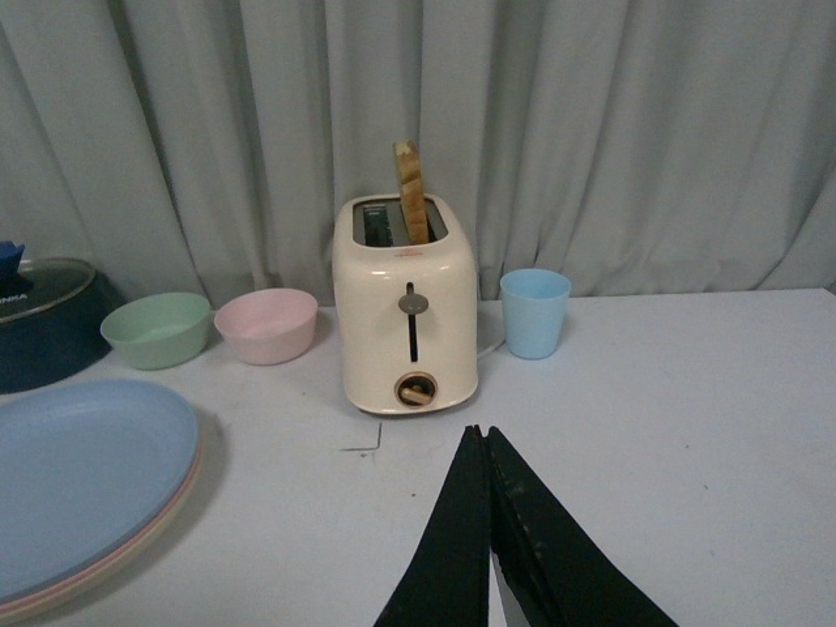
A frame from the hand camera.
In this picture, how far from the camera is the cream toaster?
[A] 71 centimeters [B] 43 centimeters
B
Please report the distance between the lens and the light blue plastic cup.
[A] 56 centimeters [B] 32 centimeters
A
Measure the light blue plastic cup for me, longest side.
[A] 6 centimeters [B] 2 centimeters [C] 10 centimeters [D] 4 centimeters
C
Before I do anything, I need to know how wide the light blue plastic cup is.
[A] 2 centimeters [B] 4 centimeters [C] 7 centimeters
C
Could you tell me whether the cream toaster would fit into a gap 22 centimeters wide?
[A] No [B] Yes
B
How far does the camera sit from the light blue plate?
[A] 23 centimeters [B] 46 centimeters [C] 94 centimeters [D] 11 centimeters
B
